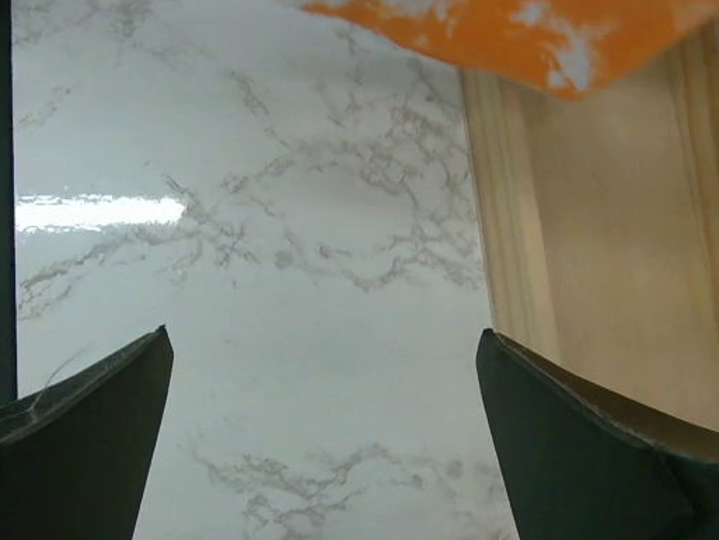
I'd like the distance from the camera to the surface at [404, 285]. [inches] About 16 in.
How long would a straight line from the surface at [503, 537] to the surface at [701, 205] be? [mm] About 337 mm.
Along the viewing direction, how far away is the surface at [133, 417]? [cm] About 12 cm.
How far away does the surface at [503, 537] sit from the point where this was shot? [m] About 0.40 m.
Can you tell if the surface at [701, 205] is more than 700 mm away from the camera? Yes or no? No.
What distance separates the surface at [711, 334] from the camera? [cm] About 49 cm.
